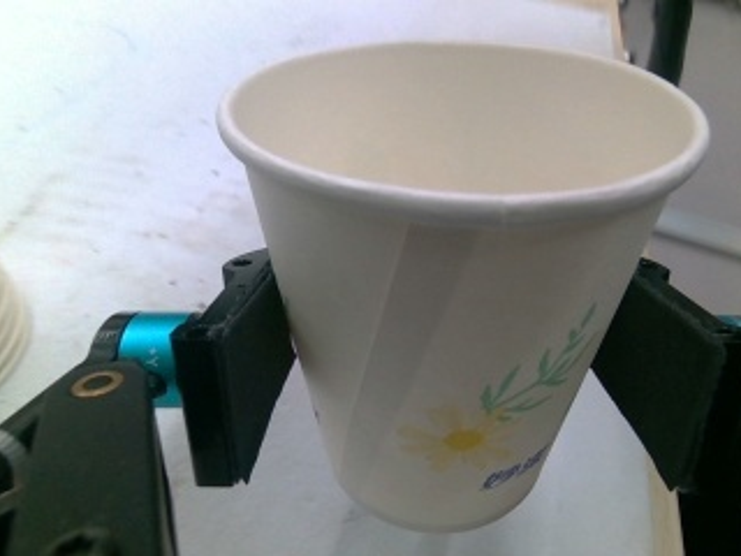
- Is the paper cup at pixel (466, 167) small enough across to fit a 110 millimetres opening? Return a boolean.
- True
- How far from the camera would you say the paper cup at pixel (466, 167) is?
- About 103 millimetres.
